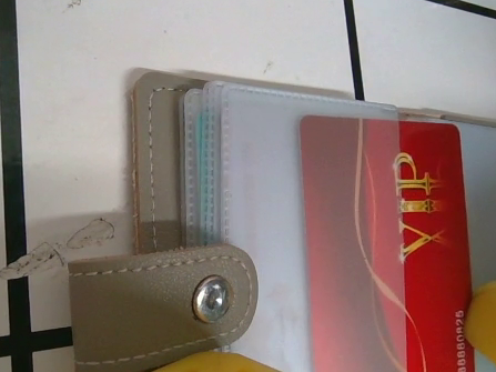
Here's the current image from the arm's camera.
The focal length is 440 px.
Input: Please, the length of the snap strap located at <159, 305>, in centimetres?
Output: close to 3.8 cm
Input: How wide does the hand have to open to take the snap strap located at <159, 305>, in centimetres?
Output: Around 2.1 cm across.
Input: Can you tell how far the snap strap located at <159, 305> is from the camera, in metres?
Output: The camera is 0.083 m from the snap strap located at <159, 305>.
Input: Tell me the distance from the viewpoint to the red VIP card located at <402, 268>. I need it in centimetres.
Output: I'd say 11.6 cm.
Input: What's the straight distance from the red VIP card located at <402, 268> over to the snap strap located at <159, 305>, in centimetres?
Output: Estimated: 6.9 cm.
